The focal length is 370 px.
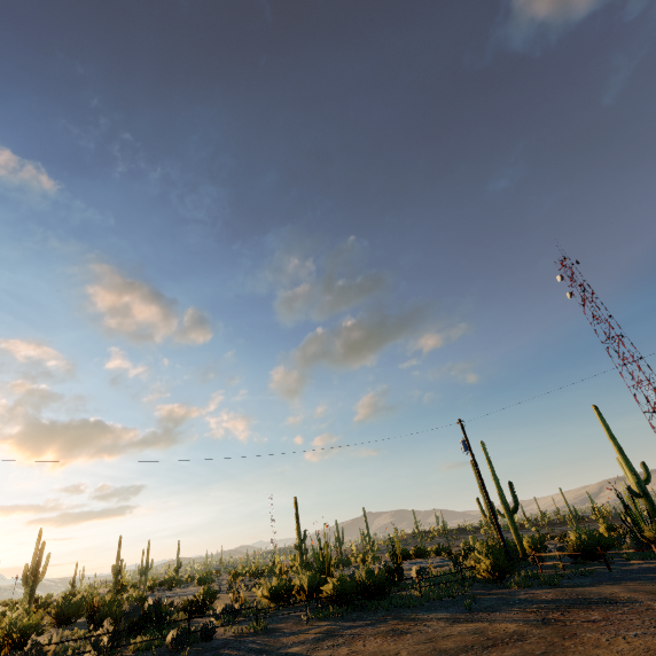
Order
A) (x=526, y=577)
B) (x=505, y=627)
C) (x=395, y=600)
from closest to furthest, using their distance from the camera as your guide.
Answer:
(x=505, y=627)
(x=395, y=600)
(x=526, y=577)

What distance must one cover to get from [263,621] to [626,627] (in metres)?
14.9

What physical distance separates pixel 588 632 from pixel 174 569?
89.2 m

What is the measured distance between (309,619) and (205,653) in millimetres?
4458

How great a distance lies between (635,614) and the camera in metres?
9.73

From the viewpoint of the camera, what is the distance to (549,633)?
29.8ft

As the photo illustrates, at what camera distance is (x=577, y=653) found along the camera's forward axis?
7503 millimetres

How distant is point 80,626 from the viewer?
2509 cm

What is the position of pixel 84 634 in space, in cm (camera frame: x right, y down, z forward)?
(-1274, 1604, 1856)

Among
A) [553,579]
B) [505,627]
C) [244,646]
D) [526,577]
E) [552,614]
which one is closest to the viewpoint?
[505,627]

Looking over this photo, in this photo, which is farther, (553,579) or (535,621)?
(553,579)

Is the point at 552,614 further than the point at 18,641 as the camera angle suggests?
No

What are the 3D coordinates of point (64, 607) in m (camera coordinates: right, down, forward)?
(-18.68, 19.85, 25.18)

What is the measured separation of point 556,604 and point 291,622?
10.5 metres

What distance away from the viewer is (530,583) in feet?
53.8

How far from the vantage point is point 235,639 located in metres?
13.9

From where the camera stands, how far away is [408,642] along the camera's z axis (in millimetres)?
10024

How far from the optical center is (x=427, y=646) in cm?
941

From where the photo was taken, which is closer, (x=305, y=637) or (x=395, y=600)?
(x=305, y=637)

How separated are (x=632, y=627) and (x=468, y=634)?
3.79 m

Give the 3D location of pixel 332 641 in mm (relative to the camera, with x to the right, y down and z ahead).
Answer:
(80, 9872, 11446)

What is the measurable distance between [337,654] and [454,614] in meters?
5.34

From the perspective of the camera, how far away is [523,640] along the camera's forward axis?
8.94 metres
